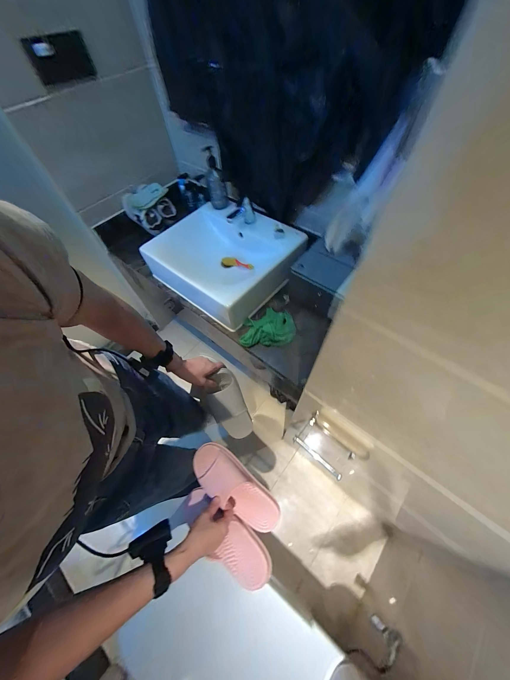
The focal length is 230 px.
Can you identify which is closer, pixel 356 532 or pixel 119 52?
pixel 119 52

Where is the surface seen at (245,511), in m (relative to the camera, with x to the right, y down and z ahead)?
(-0.024, 0.420, 0.563)

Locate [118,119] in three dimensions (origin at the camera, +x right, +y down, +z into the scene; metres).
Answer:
(-0.515, -0.835, 0.871)

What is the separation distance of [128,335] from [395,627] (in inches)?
44.55

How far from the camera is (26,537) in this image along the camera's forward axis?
0.188 m

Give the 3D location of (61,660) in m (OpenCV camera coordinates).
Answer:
(-0.237, 0.394, 0.283)

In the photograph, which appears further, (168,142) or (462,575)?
(168,142)

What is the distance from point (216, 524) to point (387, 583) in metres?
0.860

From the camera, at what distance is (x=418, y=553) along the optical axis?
81.6 centimetres

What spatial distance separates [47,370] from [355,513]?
4.285 feet

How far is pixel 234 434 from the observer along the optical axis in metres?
0.721

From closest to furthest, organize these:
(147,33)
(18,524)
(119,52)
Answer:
(18,524)
(147,33)
(119,52)

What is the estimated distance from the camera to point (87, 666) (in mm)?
790

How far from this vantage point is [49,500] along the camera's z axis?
0.662 ft

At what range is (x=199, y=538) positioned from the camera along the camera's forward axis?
1.382 ft

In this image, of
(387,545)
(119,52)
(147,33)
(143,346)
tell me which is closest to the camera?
(143,346)

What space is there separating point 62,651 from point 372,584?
107.2 cm

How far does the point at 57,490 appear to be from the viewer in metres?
0.207

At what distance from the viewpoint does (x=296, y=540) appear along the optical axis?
38.98 inches

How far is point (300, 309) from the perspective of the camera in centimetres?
82.6

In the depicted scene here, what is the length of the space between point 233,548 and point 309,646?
44.6cm

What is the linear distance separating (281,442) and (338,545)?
0.462 m
